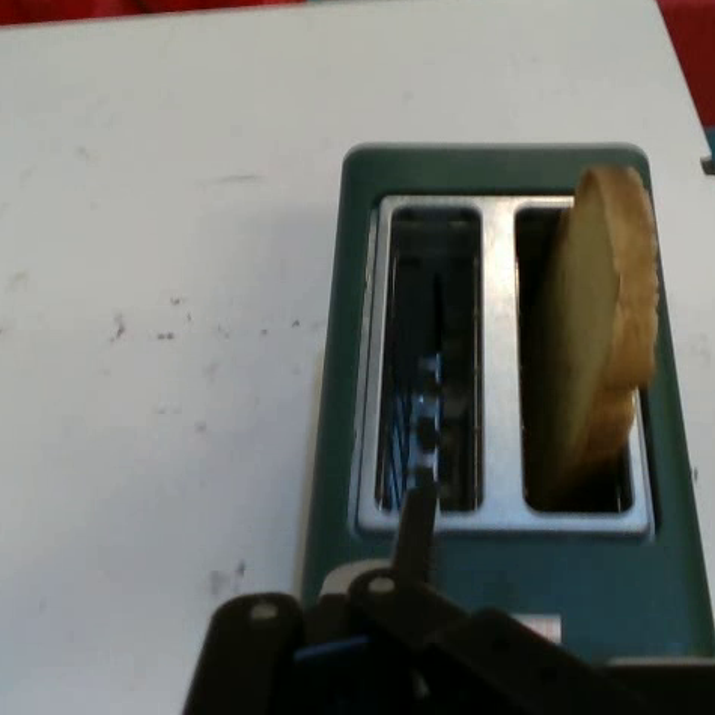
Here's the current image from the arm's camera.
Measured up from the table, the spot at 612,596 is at 15.9 centimetres.
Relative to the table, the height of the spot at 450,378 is 7.2 centimetres.
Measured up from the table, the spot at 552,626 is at 15.9 centimetres.
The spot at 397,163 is 16.0 centimetres above the table.
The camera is 42.7 centimetres above the table.
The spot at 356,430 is 15.5 centimetres above the table.
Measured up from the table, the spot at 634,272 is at 20.8 centimetres.
